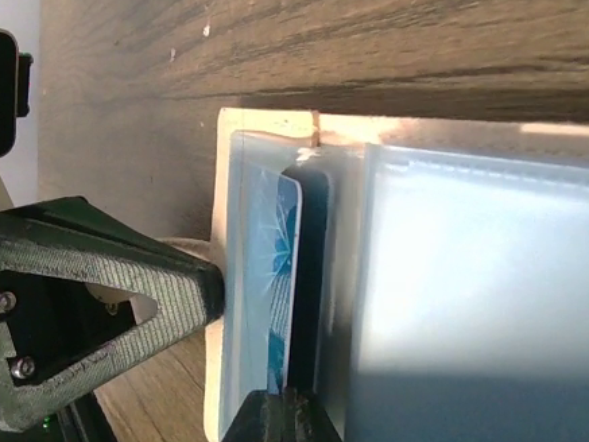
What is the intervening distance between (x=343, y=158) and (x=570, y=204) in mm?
47

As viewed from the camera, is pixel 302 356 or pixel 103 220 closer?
pixel 302 356

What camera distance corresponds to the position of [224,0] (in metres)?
0.161

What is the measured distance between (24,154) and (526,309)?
0.666 m

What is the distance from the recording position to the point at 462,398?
0.253ft

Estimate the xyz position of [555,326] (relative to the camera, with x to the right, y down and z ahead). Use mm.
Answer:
(32, 13, 65)

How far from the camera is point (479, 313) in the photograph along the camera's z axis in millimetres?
75

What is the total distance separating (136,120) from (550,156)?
0.679 feet

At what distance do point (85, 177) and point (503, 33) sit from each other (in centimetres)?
32.0

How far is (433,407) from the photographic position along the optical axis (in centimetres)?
8.2

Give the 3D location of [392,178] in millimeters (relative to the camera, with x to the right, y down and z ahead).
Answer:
(17, -7, 90)

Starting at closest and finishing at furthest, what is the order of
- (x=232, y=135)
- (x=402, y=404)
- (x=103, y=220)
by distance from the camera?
(x=402, y=404) < (x=232, y=135) < (x=103, y=220)

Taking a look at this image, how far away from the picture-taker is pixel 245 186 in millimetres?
124

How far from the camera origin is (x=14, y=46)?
0.566ft

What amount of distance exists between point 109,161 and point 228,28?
0.155 m

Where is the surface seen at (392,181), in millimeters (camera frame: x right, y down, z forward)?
(17, -7, 90)

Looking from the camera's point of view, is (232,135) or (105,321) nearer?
(232,135)

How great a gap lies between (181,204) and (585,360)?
152mm

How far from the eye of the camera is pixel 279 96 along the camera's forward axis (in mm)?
133

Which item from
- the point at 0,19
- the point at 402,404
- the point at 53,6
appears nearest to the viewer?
the point at 402,404

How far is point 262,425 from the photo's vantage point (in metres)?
0.077

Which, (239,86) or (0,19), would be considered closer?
(239,86)

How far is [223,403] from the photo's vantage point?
0.461ft
